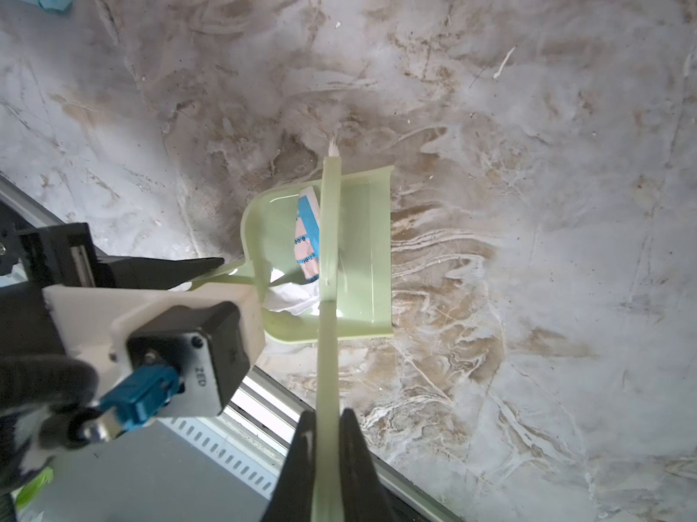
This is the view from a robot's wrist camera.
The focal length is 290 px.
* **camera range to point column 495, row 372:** 26.7 cm
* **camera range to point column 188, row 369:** 9.8 cm
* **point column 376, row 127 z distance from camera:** 21.4 cm
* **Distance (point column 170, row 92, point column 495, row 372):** 34.5 cm
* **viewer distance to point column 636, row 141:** 20.4 cm
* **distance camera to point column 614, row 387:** 26.0 cm
